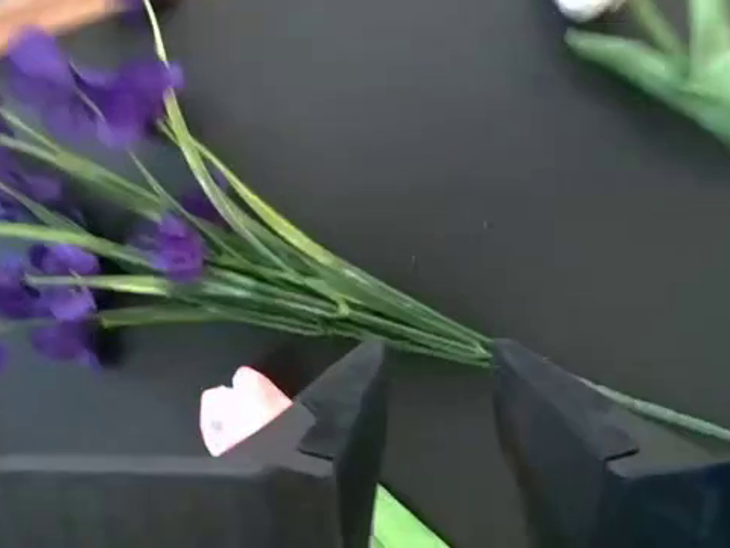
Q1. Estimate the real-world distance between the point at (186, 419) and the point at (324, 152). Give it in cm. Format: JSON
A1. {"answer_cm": 12.4}

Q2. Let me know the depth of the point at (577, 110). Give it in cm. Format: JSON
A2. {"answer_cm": 20.3}

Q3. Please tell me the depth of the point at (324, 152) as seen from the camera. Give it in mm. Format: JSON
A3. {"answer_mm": 209}

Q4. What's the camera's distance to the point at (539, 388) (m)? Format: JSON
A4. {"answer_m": 0.077}

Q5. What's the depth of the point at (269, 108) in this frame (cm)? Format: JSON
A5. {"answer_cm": 21.1}

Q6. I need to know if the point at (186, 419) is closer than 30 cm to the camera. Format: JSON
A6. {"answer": true}

